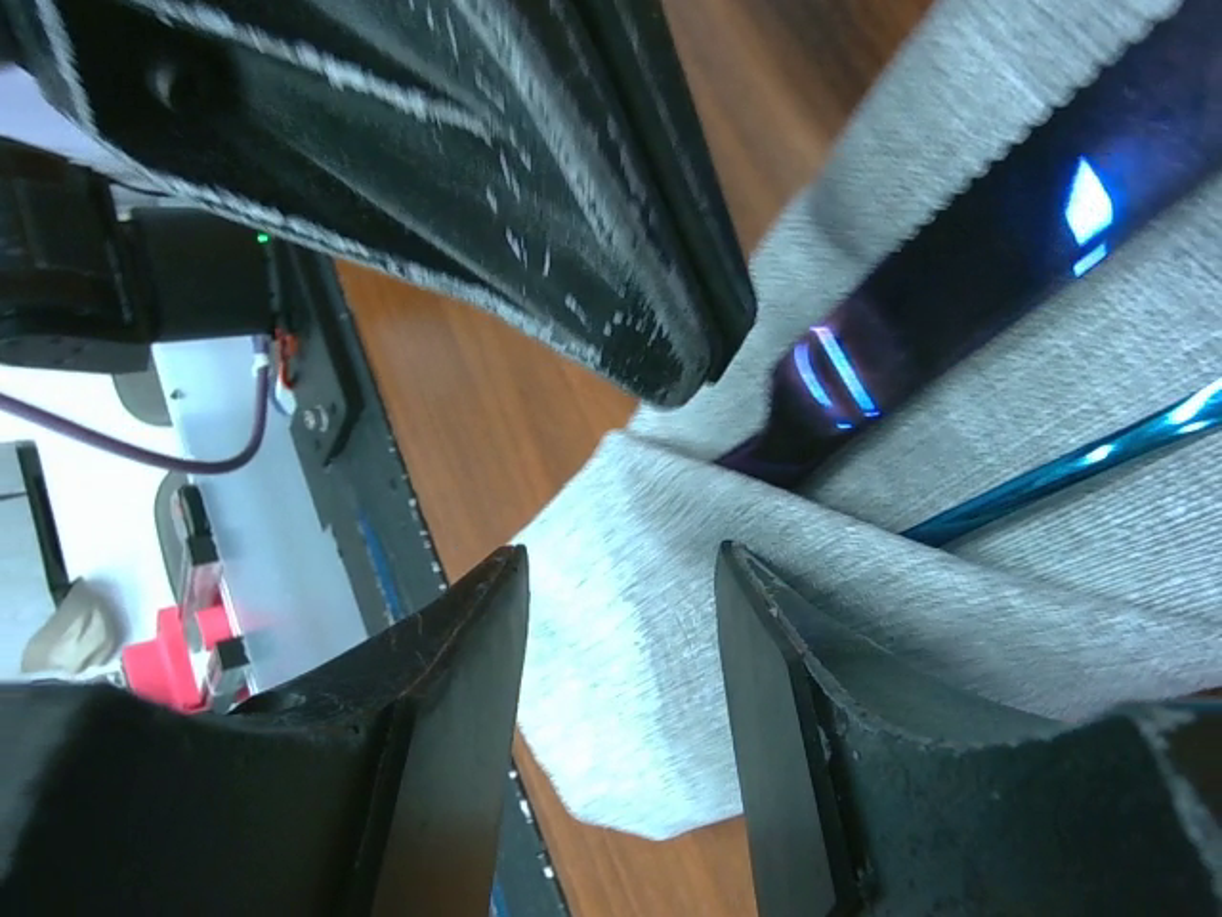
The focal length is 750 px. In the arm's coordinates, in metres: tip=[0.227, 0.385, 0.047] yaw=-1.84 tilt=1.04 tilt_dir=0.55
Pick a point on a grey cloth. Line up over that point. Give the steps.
Grey cloth: pixel (1075, 610)
Going straight down, the gripper lands at: (654, 550)
Error right in the picture ≈ 0.078 m
Error up in the picture ≈ 0.014 m, ignoring height (the point only appears below the landing spot because of the viewpoint)
Picture right, in the arm's axes = (cos(yaw), sin(yaw)) = (cos(-1.84), sin(-1.84)) = (-0.266, -0.964)
Picture up, in the arm's axes = (-sin(yaw), cos(yaw)) = (0.964, -0.266)
Move = error right · picture right + error up · picture up = 0.078 · (-0.266, -0.964) + 0.014 · (0.964, -0.266) = (-0.007, -0.079) m
New position = tip + move = (0.227, 0.385) + (-0.007, -0.079) = (0.220, 0.306) m
Distance to move = √((-0.007)² + (-0.079)²) = 0.079 m
Already lined up (within 0.02 m)? 0.079 ≥ 0.02, so no
